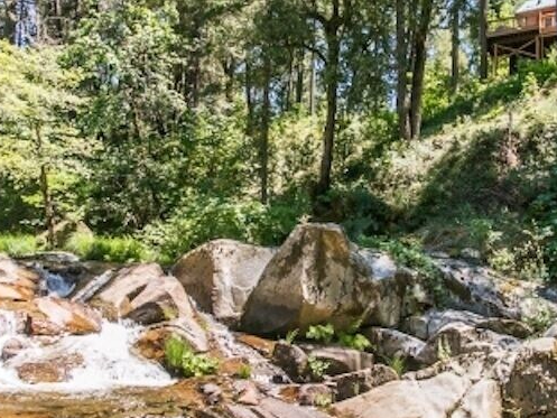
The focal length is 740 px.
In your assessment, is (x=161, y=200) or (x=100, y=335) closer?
(x=100, y=335)

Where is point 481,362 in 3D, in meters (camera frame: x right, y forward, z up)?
(2.36, 8.38, -1.79)

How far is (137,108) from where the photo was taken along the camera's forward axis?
2073cm

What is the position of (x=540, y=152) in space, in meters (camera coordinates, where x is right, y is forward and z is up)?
(6.43, 17.53, 1.38)

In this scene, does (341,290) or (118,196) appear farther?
(118,196)

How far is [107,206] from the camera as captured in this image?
21207 millimetres

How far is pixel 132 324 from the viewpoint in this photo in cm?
1070

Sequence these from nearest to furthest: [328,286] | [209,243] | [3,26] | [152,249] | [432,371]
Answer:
[432,371]
[328,286]
[209,243]
[152,249]
[3,26]

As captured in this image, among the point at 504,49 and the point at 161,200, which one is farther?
the point at 504,49

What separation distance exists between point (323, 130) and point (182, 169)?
5113mm

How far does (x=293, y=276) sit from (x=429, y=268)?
103 inches

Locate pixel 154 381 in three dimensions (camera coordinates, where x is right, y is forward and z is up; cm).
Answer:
(-141, 872, -199)

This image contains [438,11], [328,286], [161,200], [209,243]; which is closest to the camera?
[328,286]

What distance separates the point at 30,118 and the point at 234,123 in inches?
266

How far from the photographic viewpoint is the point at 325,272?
10484 millimetres

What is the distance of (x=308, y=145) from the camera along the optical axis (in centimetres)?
2370

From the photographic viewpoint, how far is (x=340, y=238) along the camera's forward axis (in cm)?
1083

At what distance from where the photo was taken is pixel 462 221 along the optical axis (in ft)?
53.1

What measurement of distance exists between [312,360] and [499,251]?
5.73 m

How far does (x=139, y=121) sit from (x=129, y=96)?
72 centimetres

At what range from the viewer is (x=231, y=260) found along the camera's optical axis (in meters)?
12.1

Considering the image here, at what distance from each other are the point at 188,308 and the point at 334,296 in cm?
222

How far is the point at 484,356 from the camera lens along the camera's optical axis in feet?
27.8
